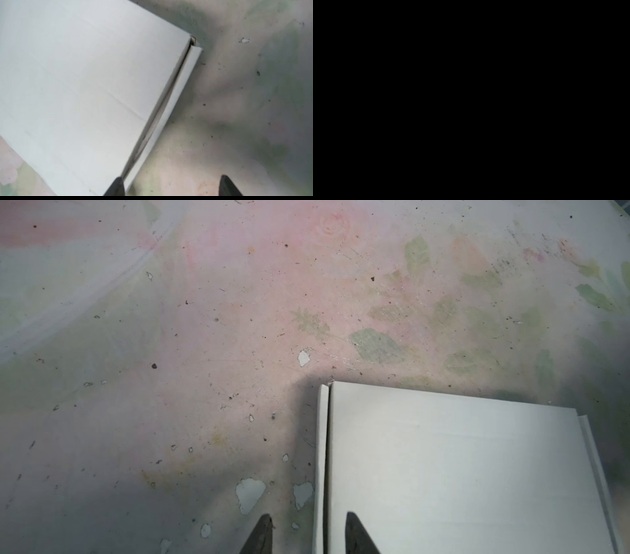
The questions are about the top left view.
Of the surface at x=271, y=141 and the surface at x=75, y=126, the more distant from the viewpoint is the surface at x=75, y=126.
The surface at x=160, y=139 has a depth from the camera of 15 centimetres.
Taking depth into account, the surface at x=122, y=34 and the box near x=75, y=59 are 4 centimetres apart.
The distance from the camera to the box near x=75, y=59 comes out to 14 centimetres.
